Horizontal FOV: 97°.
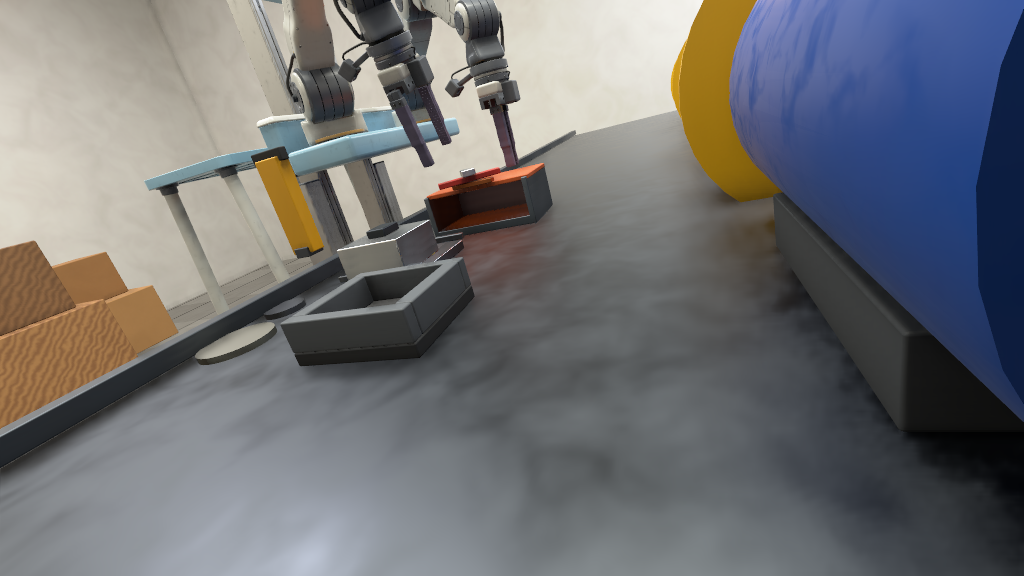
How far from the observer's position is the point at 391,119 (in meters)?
1.363

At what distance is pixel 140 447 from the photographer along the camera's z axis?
14.53 inches

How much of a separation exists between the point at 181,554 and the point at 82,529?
104mm

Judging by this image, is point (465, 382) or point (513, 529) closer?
point (513, 529)

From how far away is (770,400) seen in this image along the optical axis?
0.237 metres

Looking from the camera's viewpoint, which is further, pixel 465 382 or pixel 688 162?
pixel 688 162

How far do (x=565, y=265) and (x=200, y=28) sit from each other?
743.7 centimetres

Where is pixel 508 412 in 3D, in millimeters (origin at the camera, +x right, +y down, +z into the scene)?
(-2, 78, 285)

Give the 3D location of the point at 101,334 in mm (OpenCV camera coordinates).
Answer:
(-2618, 297, 2887)

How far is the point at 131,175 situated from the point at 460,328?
22.605ft

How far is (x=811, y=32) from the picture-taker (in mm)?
202

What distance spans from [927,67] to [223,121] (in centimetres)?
774.1

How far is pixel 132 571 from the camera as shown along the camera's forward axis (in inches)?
9.39

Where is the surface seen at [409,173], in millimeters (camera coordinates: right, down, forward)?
(-1300, -1452, 5742)

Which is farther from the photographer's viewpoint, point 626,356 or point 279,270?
point 279,270

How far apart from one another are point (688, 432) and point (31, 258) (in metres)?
3.855

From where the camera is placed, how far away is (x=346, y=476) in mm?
267

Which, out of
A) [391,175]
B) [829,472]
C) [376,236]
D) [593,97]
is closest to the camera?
[829,472]

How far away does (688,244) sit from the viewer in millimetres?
486

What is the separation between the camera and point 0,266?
257.2 centimetres

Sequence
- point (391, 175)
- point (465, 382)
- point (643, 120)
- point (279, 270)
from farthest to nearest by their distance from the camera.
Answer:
point (391, 175)
point (643, 120)
point (279, 270)
point (465, 382)

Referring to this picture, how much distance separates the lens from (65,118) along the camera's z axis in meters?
4.912

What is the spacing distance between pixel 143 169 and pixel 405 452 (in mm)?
7101
